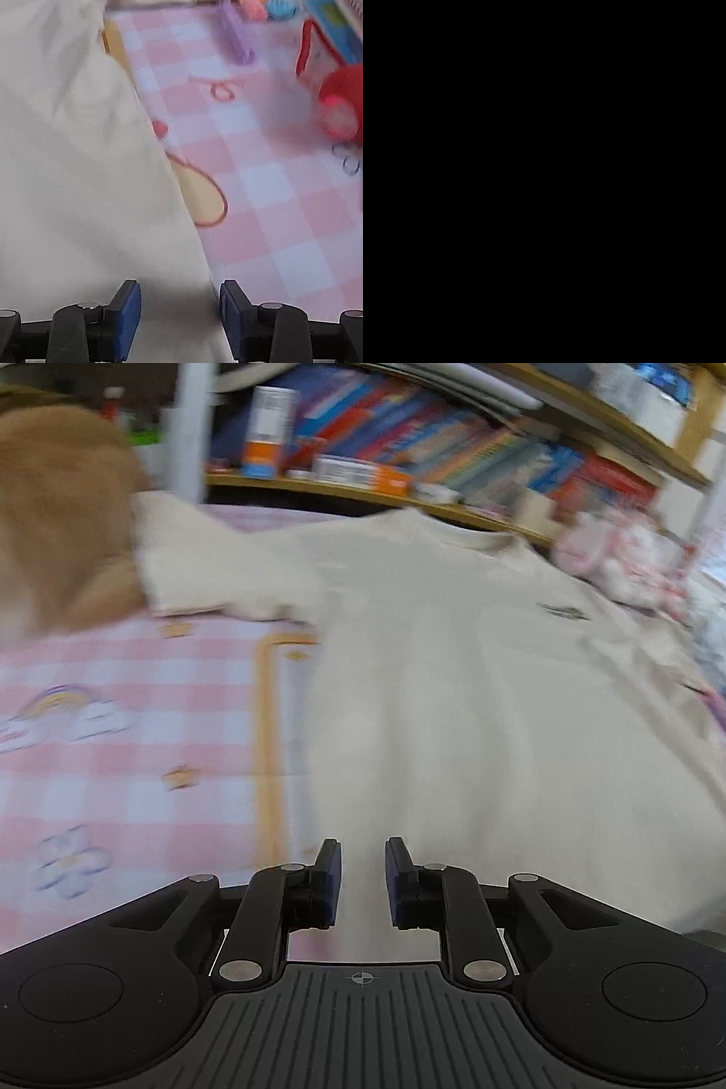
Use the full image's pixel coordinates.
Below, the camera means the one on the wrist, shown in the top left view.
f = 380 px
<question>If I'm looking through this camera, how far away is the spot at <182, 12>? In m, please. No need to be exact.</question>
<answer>0.32 m</answer>
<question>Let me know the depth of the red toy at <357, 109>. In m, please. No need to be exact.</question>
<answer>0.20 m</answer>
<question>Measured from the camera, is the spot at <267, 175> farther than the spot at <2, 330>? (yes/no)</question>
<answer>yes</answer>
